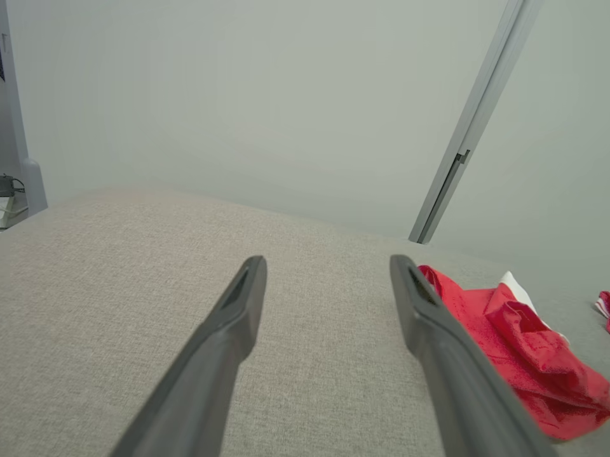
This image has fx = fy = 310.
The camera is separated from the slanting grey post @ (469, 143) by 719 millimetres.
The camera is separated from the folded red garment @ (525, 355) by 218 millimetres.
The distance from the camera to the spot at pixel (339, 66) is 662 millimetres.
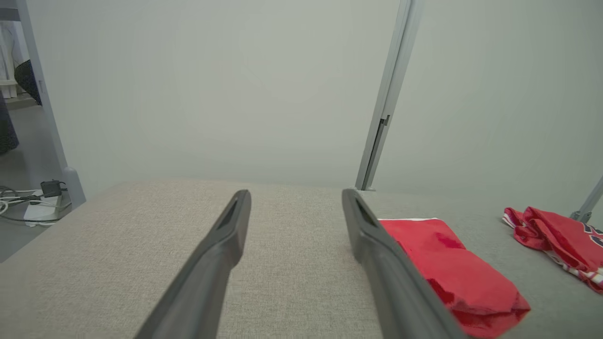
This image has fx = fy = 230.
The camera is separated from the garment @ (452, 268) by 245 millimetres.
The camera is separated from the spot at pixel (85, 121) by 677 millimetres.
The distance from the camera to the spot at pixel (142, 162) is 746 millimetres.
